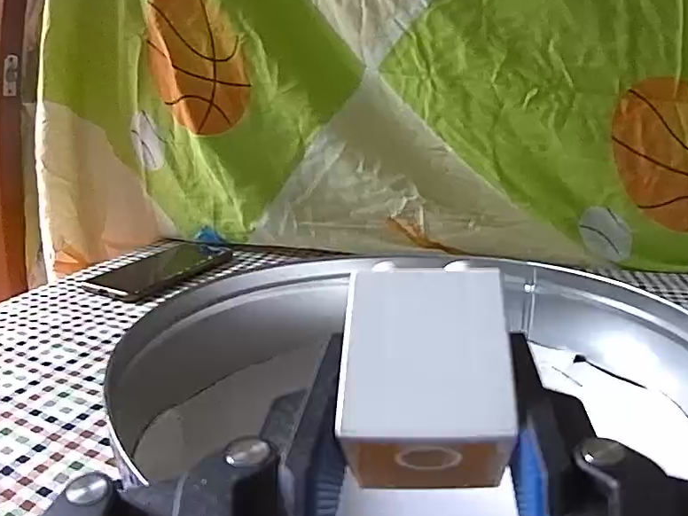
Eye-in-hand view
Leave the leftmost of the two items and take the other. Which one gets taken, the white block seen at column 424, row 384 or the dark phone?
the white block
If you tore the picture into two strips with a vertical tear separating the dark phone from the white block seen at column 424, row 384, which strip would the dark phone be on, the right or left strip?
left
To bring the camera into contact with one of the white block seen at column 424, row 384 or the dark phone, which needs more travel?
the dark phone
